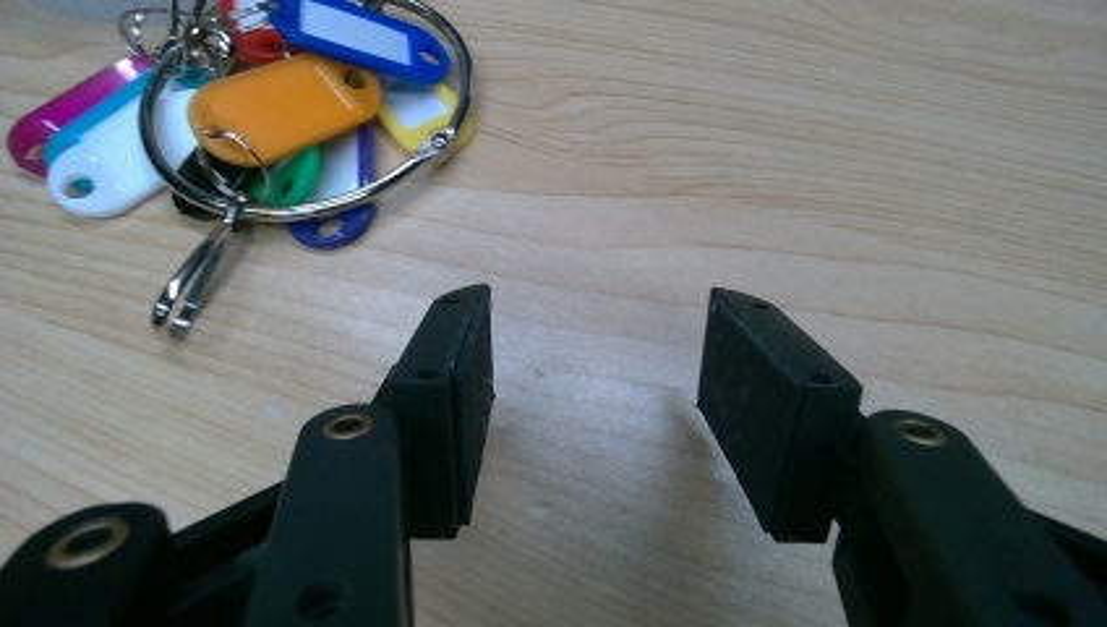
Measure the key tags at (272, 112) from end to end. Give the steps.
Physical size ≈ 4.7 cm
Edges: (195, 138), (374, 78)
Size in pixels = sqrt((374 - 195)^2 + (138 - 78)^2) = 189 px
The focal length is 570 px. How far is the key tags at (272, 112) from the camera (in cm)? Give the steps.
Distance from the camera = focal length * physical size / size in pixels = 570 * 4.7 / 189 = 14.2 cm
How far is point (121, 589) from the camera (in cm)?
4.7
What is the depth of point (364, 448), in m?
0.063
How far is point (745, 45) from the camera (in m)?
0.176
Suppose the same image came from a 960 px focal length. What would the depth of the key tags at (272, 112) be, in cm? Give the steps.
Distance from the camera = focal length * physical size / size in pixels = 960 * 4.7 / 189 = 23.9 cm
